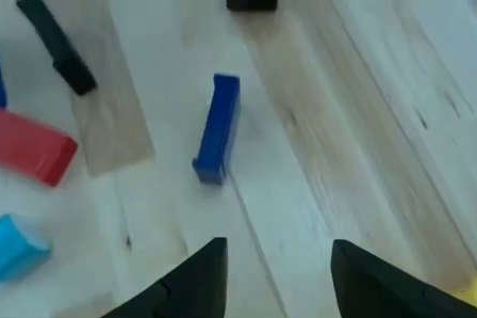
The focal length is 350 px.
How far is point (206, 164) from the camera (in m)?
0.197
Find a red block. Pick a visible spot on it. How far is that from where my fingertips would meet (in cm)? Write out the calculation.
Where the fingertips would meet: at (282, 253), depth ≈ 10.9 cm
Red block: at (15, 142), depth ≈ 21.9 cm
Forward = object depth - fingertip depth = 21.9 - 10.9 = 11.0 cm
Right of the fingertips ≈ -15.9 cm
Down from the fingertips ≈ -5.1 cm
Straight-line distance = √(forward² + right² + down²) = √(11.0² + (-15.9)² + (-5.1)²) = 20.0 cm
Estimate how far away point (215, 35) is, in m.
0.260
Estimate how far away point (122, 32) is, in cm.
26.1
